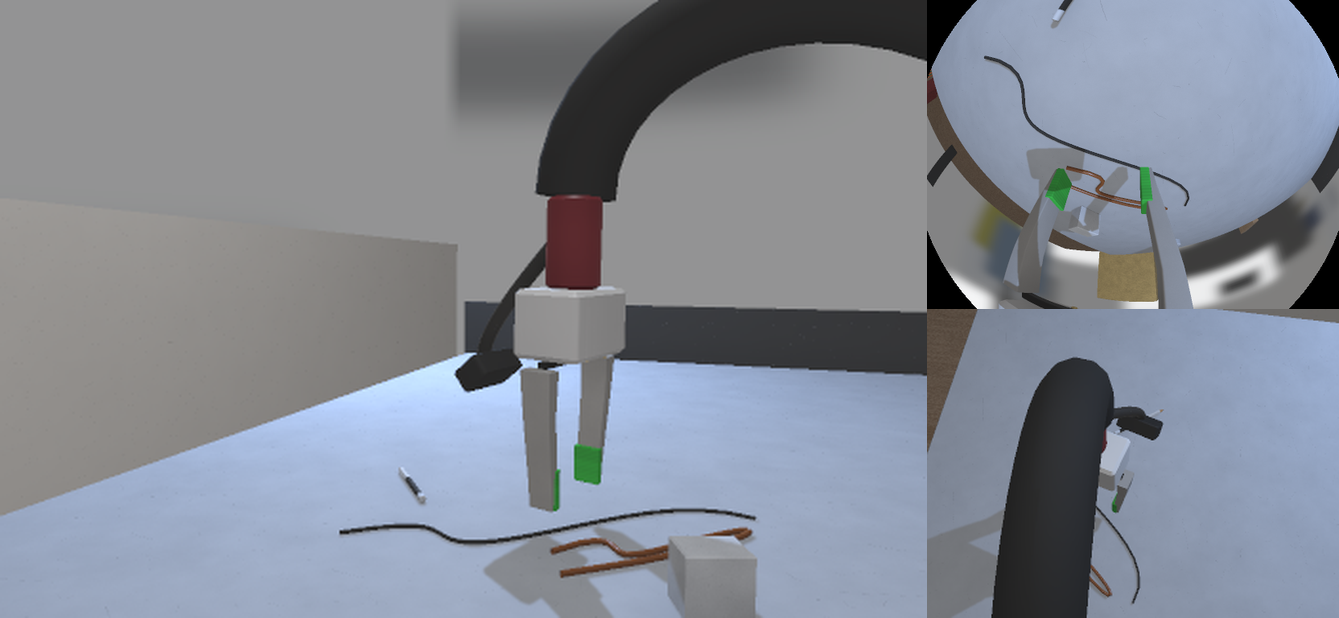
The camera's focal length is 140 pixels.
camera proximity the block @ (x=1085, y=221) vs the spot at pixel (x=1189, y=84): spot at pixel (x=1189, y=84)
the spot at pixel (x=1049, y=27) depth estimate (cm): 6.1
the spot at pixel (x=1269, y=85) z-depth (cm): 8.6
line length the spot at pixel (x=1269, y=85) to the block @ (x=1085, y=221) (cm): 33.0
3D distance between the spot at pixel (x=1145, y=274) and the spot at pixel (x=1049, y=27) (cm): 150.9
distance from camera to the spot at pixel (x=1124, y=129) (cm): 12.8
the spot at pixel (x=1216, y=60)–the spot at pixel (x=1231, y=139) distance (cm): 9.6
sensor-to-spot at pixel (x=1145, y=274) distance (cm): 92.2
